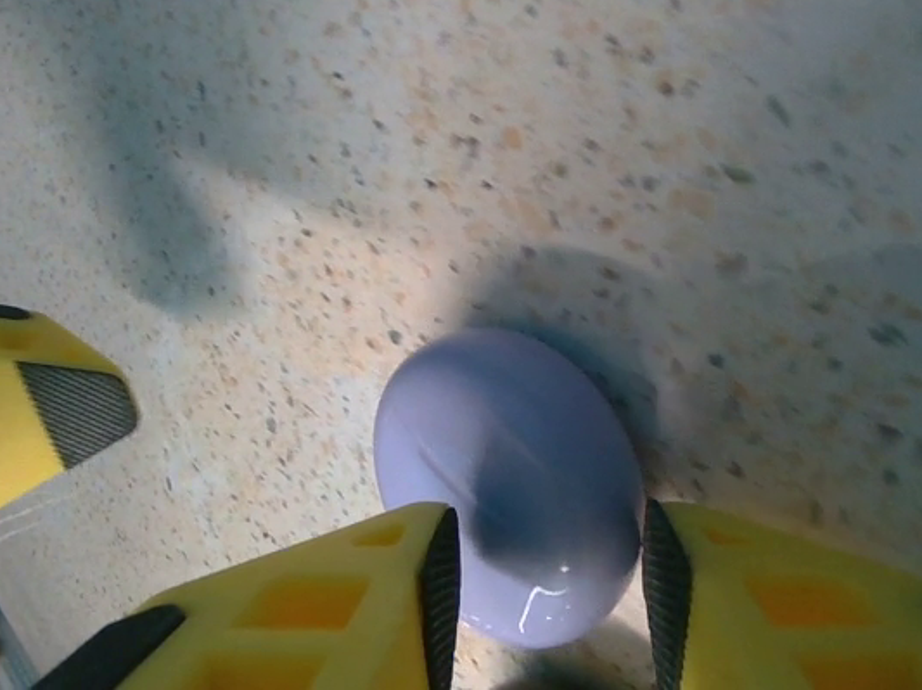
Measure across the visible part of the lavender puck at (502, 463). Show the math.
True size ≈ 4.6 cm
Edge pixels: (423, 348), (607, 615)
Size in pixels = √((607 - 423)² + (615 - 348)²) = 324 px
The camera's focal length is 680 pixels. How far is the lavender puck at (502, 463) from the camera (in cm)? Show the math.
Depth = focal length × true size / size in pixels = 680 × 4.6 / 324 = 9.7 cm
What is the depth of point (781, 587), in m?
0.068
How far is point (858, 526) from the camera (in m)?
0.084
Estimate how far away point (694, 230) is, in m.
0.089
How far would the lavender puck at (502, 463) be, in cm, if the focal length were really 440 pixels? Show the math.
Depth = focal length × true size / size in pixels = 440 × 4.6 / 324 = 6.2 cm
